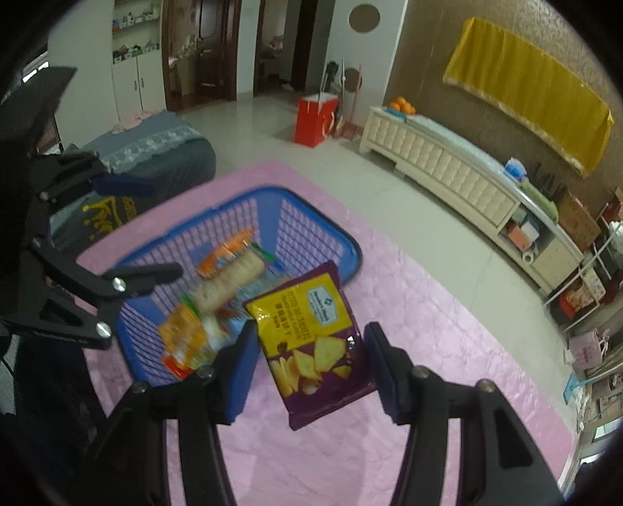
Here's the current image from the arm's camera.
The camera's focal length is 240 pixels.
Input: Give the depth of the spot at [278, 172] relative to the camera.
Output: I'd say 21.8 inches.
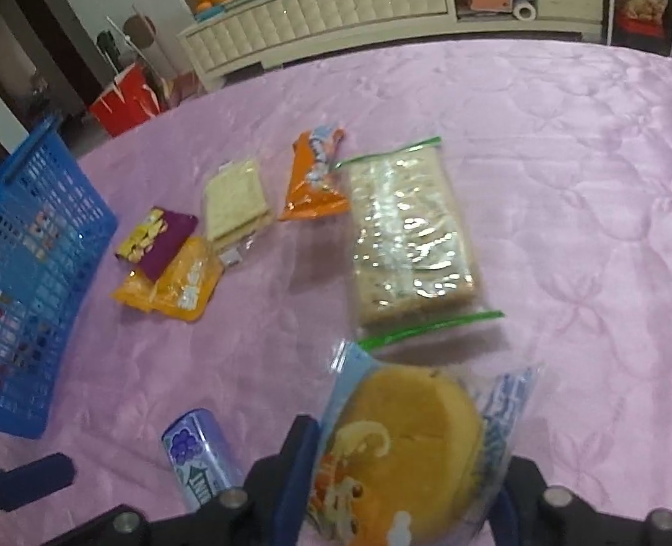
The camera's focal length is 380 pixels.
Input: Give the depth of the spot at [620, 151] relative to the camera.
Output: I'd say 7.1 inches.
